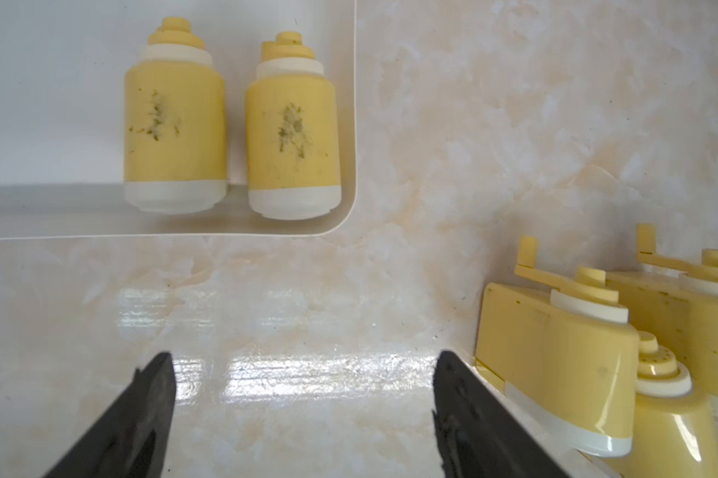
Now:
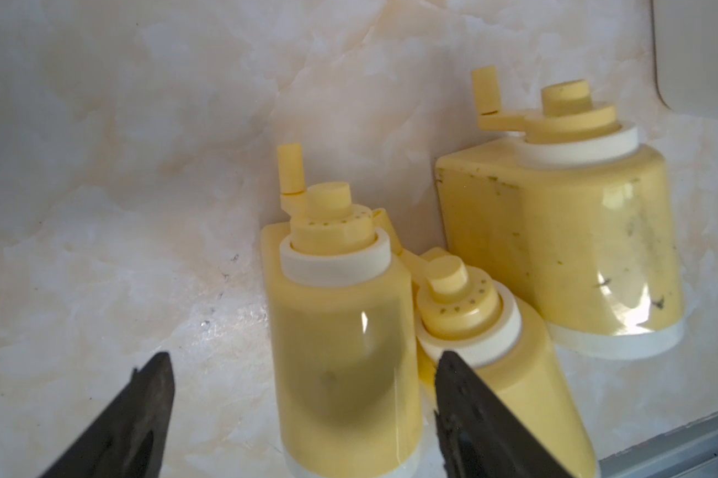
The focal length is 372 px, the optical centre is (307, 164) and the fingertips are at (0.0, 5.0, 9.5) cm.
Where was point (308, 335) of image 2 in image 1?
[592, 345]
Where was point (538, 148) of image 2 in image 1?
[700, 281]
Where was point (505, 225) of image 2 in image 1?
[669, 323]
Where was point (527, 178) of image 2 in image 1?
[694, 297]
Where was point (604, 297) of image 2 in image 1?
out of view
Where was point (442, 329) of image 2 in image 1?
[640, 372]
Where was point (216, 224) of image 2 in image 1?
[458, 272]
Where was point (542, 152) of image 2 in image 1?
[703, 284]
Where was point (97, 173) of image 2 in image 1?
[401, 218]
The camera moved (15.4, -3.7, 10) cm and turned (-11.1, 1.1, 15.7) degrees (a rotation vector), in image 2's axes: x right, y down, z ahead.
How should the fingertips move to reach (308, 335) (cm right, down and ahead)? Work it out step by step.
Same point in image 1: (592, 345)
Lens distortion: small
Without the rotation = (592, 345) rotated by (11.1, -1.1, -15.7) degrees = (593, 186)
Shift in x = 593 − 308 = 285 px
Pixels from centre = 593 − 307 = 286 px
Depth = (focal length × move right − pixels from centre × move ahead) ÷ shift = (372 × 15.4 − 286 × 10) ÷ 285 = (5728.8 − 2860) ÷ 285 = 2868.8 ÷ 285 = 10.1 cm
Right of the camera ≈ 0.0 cm
Down from the camera ≈ 4.4 cm
From the fingertips = (right, down, depth) − fingertips = (0.0, 4.4, 10.1) − (0.0, 5.0, 9.5) = (0.0, -0.6, 0.6) cm
Between the fingers? maybe
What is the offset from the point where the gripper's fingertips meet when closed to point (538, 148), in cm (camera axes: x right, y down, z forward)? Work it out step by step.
Same point in image 1: (700, 281)
Lens distortion: small
Without the rotation = (700, 281) rotated by (11.1, -1.1, -15.7) degrees = (687, 100)
Shift in x = 687 − 538 = 149 px
Pixels from centre = 687 − 307 = 380 px
Depth = (focal length × move right − pixels from centre × move ahead) ÷ shift = (372 × 15.4 − 380 × 10) ÷ 149 = (5728.8 − 3800) ÷ 149 = 1928.8 ÷ 149 = 12.9 cm
Right of the camera = (x − centre x) × depth ÷ focal length = (538 − 307) × 12.9 ÷ 372 = 8.0 cm
Down from the camera = (y − centre y) × depth ÷ focal length = (148 − 164) × 12.9 ÷ 372 = -0.6 cm
From the fingertips = (right, down, depth) − fingertips = (8.0, -0.6, 12.9) − (0.0, 5.0, 9.5) = (8.0, -5.6, 3.4) cm
Between the fingers? no
